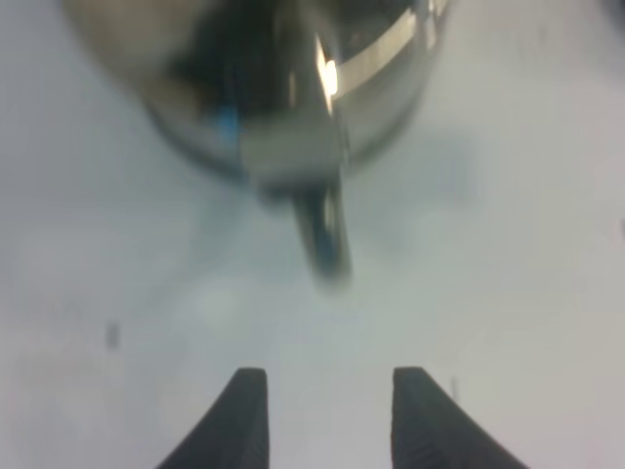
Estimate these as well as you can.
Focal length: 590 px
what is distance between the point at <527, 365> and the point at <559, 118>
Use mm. 82
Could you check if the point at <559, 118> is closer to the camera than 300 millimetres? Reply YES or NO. YES.
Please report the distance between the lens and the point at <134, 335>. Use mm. 202
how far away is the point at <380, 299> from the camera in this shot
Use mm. 200
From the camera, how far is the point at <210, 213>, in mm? 197
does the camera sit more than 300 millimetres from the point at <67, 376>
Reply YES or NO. NO.
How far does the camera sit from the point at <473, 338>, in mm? 201
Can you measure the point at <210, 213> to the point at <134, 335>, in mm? 49
